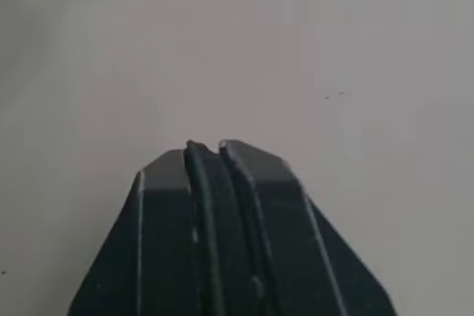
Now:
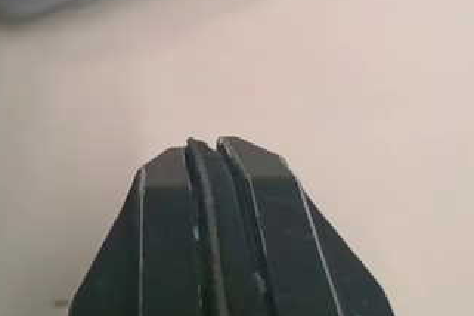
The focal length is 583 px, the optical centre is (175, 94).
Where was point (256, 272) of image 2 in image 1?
on the gripper
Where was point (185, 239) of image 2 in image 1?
on the gripper
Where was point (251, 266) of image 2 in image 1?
on the gripper
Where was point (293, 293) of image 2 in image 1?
on the gripper
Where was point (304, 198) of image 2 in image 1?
on the gripper
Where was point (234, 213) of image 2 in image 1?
on the gripper
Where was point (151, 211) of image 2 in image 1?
on the gripper
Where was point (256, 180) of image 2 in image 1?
on the gripper
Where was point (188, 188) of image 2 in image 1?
on the gripper
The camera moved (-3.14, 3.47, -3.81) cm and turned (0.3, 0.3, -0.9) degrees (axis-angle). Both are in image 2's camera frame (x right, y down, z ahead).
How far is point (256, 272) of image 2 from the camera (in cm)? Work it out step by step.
In image 1: it moves with the camera, so can't triangulate
Depth ≈ 6.4 cm
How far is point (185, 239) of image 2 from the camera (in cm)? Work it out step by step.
In image 1: it moves with the camera, so can't triangulate
Depth ≈ 6.7 cm
